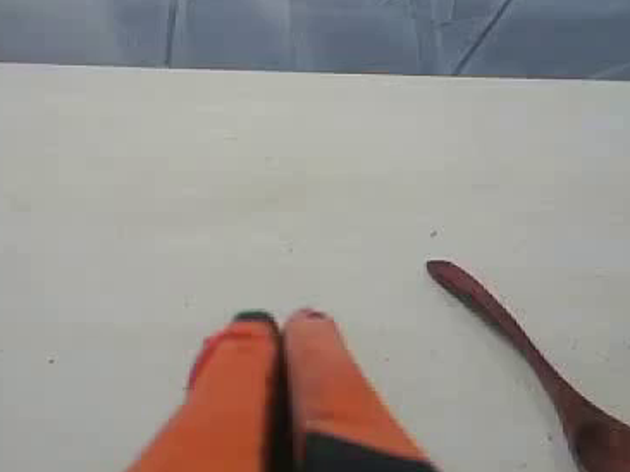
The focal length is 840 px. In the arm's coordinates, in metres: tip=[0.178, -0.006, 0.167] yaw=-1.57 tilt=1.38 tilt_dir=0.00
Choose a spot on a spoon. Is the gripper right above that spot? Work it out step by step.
Spoon: pixel (572, 393)
Spot straight below the gripper: below the image
Offset right in the image: about 0.128 m
Offset up in the image: about 0.173 m
Image right, in the arm's axes = (cos(yaw), sin(yaw)) = (cos(-1.57), sin(-1.57)) = (0.001, -1.000)
Image up, in the arm's axes = (-sin(yaw), cos(yaw)) = (1.000, 0.001)
Move = offset right * image right + offset up * image up = 0.128 * (0.001, -1.000) + 0.173 * (1.000, 0.001) = (0.173, -0.128) m
New position = tip + move = (0.178, -0.006) + (0.173, -0.128) = (0.351, -0.134) m
Length of the move = sqrt(0.173^2 + (-0.128)^2) = 0.215 m
Lined up (within 0.02 m)? 0.215 >= 0.02, so no
